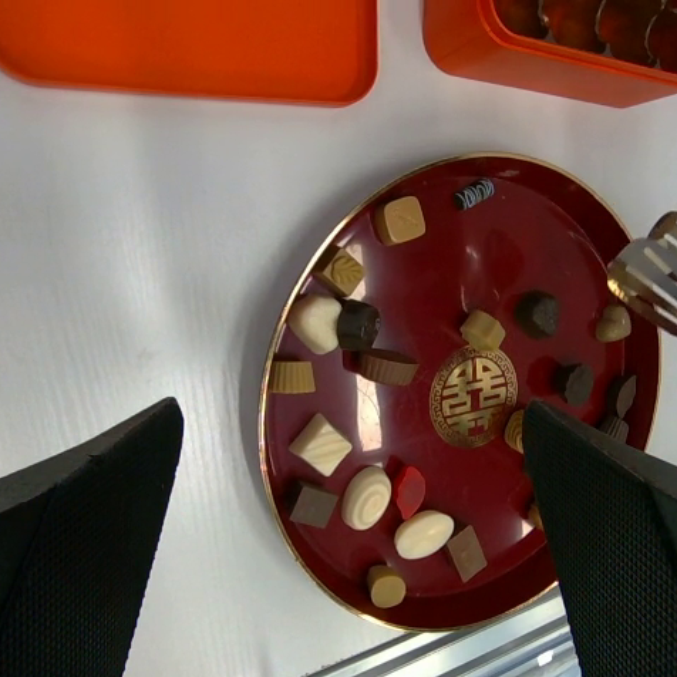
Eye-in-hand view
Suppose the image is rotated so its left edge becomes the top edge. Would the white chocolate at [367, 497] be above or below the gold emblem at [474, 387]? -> Above
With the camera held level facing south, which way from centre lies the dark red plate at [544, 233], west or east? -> West
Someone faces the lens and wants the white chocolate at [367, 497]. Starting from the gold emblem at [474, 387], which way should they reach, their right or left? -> Right
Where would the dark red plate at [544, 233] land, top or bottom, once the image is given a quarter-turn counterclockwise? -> Top
